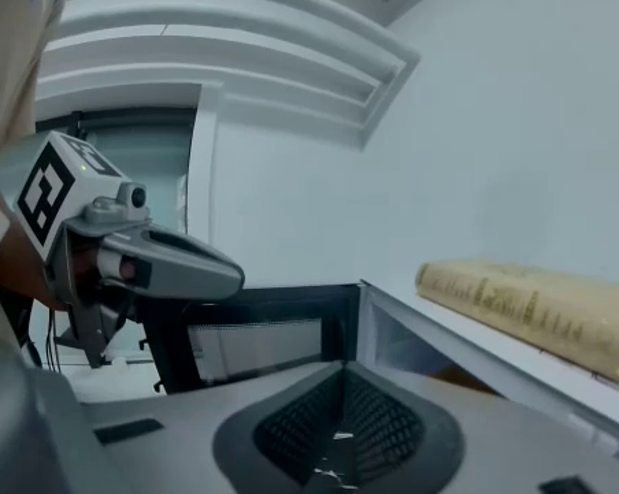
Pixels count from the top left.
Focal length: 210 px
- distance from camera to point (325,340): 0.339 meters
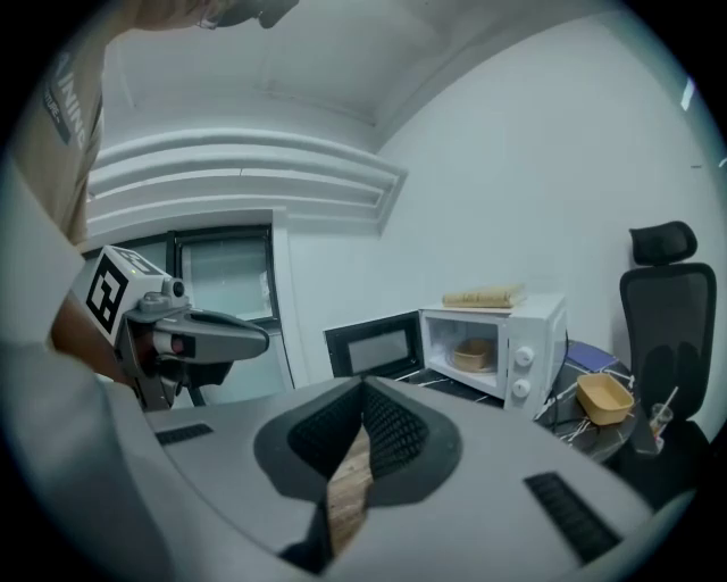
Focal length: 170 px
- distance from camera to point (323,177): 1.337 meters
